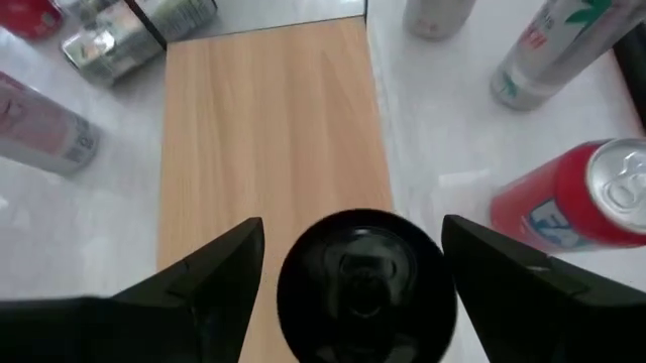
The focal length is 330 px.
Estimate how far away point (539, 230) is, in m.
0.225
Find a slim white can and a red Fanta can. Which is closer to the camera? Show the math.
Slim white can: at (434, 16), depth ~ 32.0 cm
Red Fanta can: at (570, 208), depth ~ 19.0 cm
Compare the depths: 19.0 < 32.0
Answer: red Fanta can
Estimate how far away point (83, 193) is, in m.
0.336
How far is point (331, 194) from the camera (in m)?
0.268
